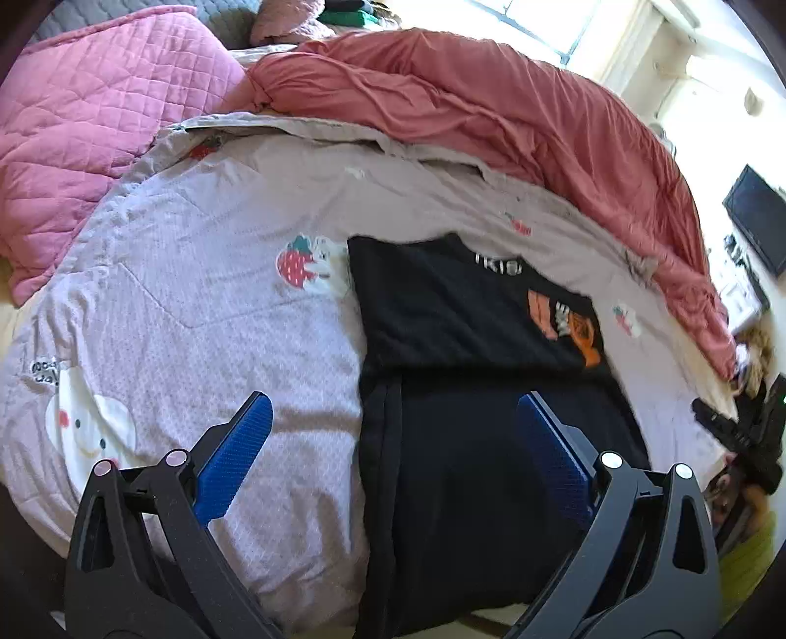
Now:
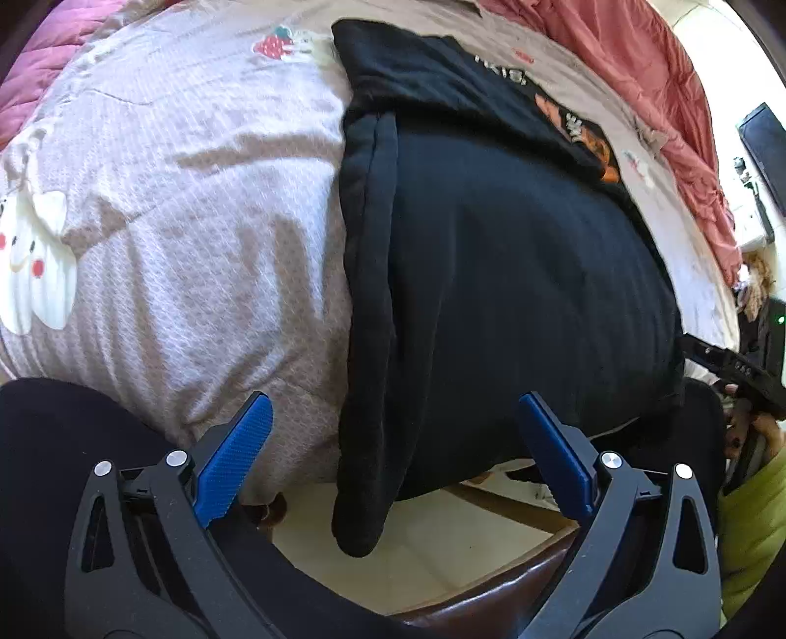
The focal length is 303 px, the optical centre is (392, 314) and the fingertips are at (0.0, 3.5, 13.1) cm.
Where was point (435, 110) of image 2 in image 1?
[434, 369]
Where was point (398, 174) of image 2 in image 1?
[401, 454]
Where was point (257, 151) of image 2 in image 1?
[295, 424]
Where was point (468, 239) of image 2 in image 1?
[449, 495]
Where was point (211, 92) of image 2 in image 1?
[246, 331]
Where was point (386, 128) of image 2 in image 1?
[393, 401]
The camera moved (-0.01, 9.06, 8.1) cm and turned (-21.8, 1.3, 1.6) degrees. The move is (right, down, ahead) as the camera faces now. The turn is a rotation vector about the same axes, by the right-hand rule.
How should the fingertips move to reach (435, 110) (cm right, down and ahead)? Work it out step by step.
In image 1: (434, 369)
Lens distortion: too large to triangulate
Estimated depth ≈ 17.7 cm
Right of the camera ≈ 3.0 cm
Down from the camera ≈ -14.4 cm
Offset = (right, down, depth) - fingertips = (3.0, -14.4, 17.7) - (0.0, 3.5, 13.1) = (3.0, -17.9, 4.6) cm
Would the fingertips close on that exact spot? no
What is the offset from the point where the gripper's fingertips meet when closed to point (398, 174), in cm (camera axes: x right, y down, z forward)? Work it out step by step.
In image 1: (401, 454)
Lens distortion: too large to triangulate
Estimated depth ≈ 14.8 cm
Right of the camera ≈ 0.3 cm
Down from the camera ≈ -7.4 cm
Offset = (right, down, depth) - fingertips = (0.3, -7.4, 14.8) - (0.0, 3.5, 13.1) = (0.3, -10.9, 1.7) cm
Would the fingertips close on that exact spot? no
